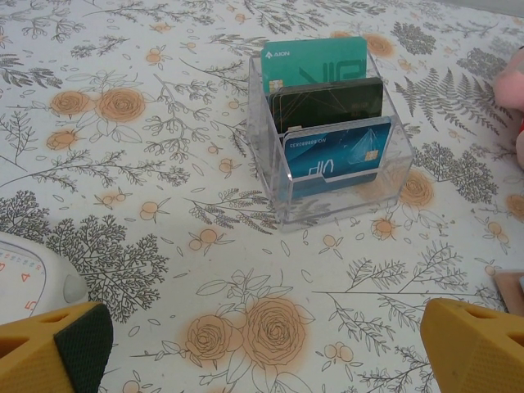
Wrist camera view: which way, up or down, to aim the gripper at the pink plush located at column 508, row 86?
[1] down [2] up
[2] up
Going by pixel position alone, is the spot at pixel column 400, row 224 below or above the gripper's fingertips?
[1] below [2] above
[2] above
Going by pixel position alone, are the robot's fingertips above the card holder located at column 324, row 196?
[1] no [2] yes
[1] no
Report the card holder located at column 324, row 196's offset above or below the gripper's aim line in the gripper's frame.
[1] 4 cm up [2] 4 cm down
[2] 4 cm down
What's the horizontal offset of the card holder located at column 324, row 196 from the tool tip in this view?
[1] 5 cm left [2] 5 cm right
[2] 5 cm right
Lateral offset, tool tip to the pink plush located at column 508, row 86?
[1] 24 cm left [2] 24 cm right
[2] 24 cm right
